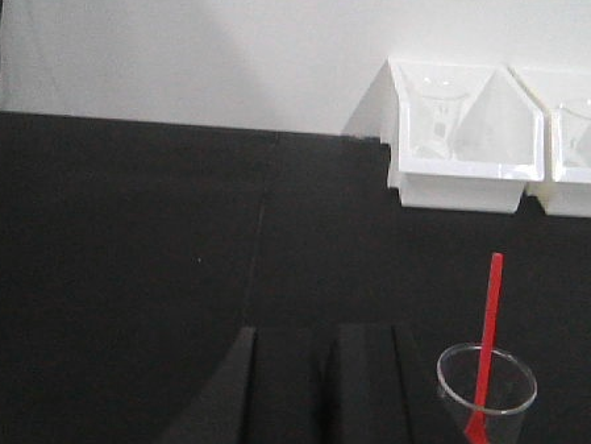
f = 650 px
Operator: What distance is the spot at (573,186) from the camera at? A rough figure will do.
Robot: 27 inches
Operator: What distance is the spot at (220,53) from the camera at? A rough figure will do.
Robot: 33 inches
Operator: What distance is the spot at (491,204) from the camera at? A rough figure will do.
Robot: 28 inches
Operator: What distance is the spot at (521,90) from the camera at? A rough figure will do.
Robot: 29 inches
Operator: What distance is the spot at (79,340) from the camera at? A rough figure will do.
Robot: 19 inches
Operator: What distance is the spot at (240,20) from the camera at? A rough figure will do.
Robot: 32 inches
